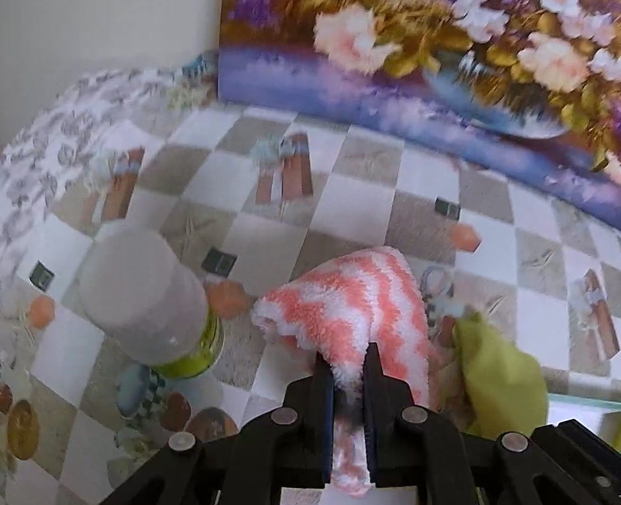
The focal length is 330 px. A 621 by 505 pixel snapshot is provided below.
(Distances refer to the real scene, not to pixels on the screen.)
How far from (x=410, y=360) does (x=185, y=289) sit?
106mm

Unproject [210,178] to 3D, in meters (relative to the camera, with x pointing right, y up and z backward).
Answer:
(-0.096, 0.070, -0.295)

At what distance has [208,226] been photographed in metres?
0.266

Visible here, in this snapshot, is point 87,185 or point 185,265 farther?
point 87,185

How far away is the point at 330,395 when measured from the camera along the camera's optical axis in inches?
3.47

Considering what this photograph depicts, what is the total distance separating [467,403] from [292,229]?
0.191 meters

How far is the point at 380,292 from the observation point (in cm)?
12.8

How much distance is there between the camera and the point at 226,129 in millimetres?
335

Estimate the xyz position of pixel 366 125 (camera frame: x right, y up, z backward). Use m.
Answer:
(0.059, 0.140, -0.337)

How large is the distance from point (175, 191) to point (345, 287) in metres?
0.229

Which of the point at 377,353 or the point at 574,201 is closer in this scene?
the point at 377,353

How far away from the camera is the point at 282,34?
29.0 centimetres

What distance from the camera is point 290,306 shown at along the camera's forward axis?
0.385ft

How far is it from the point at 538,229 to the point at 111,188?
1.428ft

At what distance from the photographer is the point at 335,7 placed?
25.6 cm

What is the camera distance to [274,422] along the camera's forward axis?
0.246ft

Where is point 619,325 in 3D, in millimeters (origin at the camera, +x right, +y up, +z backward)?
(316, -72, -215)

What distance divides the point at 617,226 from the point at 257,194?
449 mm

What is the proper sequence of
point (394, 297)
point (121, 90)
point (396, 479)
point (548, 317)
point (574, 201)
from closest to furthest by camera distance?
point (396, 479)
point (394, 297)
point (548, 317)
point (574, 201)
point (121, 90)

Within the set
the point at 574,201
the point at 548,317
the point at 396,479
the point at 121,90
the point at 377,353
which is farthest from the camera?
the point at 121,90

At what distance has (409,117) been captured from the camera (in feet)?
1.033

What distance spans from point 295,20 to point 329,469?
14.21 inches
